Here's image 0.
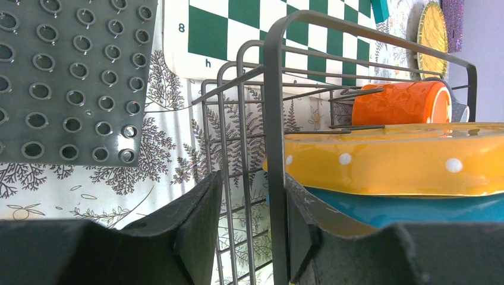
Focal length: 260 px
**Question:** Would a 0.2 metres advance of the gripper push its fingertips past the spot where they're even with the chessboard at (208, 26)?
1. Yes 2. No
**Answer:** 1

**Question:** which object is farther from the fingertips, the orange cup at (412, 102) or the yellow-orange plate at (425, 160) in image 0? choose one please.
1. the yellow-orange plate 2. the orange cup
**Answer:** 2

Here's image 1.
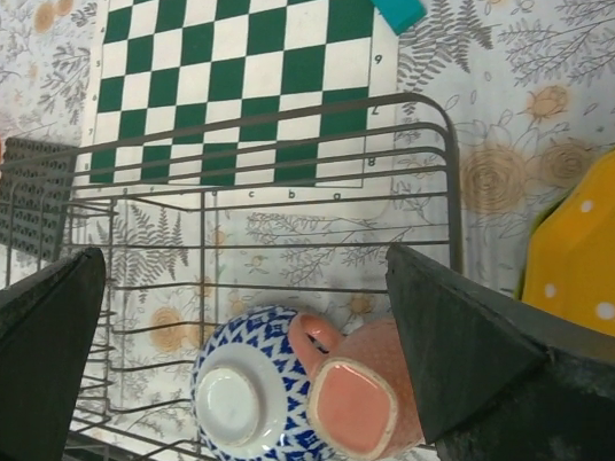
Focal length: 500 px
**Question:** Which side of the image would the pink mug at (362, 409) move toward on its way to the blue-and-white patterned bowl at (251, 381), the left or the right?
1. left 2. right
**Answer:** 1

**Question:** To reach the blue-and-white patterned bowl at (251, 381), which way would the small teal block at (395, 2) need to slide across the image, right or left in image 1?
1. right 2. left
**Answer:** 2

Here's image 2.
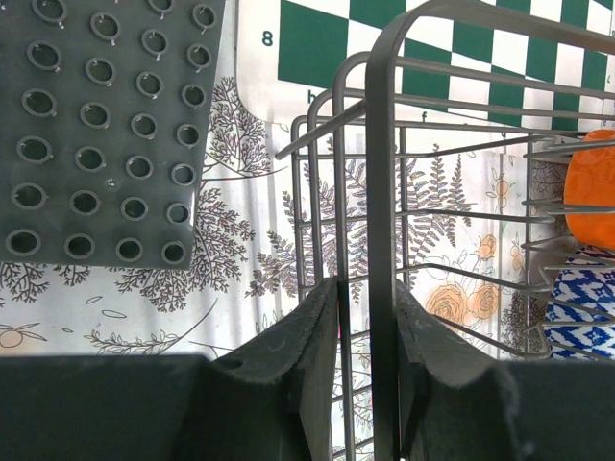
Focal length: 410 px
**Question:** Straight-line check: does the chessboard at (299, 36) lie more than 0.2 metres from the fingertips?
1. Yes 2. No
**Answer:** 2

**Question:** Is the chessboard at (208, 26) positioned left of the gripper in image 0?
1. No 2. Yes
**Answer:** 2

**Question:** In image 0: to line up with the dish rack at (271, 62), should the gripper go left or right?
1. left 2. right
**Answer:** 2

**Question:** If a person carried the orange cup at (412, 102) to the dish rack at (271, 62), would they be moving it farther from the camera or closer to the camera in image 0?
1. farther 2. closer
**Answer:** 2

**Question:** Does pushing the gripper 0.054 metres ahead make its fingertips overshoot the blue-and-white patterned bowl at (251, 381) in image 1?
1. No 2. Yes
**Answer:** 2

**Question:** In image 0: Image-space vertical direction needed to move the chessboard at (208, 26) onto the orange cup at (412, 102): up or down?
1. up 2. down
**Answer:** 2

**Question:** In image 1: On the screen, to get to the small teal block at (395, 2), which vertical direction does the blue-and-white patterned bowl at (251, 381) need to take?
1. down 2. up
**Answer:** 2

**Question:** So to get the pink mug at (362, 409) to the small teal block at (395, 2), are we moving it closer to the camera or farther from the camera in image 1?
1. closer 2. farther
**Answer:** 2

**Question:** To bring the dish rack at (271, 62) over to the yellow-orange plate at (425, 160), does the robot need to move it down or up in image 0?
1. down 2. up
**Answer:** 1

